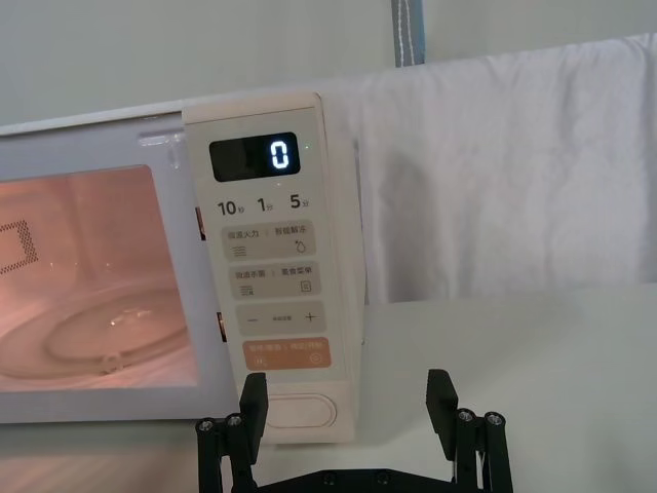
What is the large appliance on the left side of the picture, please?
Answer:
It is a microwave oven.
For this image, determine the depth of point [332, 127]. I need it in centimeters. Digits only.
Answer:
27.6
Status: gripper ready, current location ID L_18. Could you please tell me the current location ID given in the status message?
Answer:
L_18
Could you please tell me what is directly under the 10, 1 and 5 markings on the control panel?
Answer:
A grey button with Chinese text is directly under those markings.
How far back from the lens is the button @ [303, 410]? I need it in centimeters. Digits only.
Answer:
28.4
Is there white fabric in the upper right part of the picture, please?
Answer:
Yes, there is.
